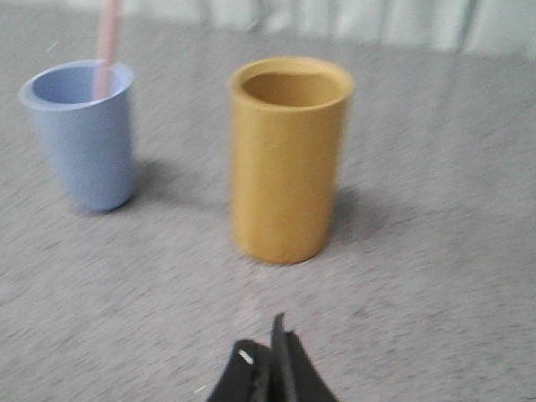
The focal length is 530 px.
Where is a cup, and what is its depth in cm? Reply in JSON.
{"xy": [84, 133], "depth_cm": 39.5}
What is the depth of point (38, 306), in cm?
37.9
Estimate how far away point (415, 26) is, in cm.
71.2
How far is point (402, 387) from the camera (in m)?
0.325
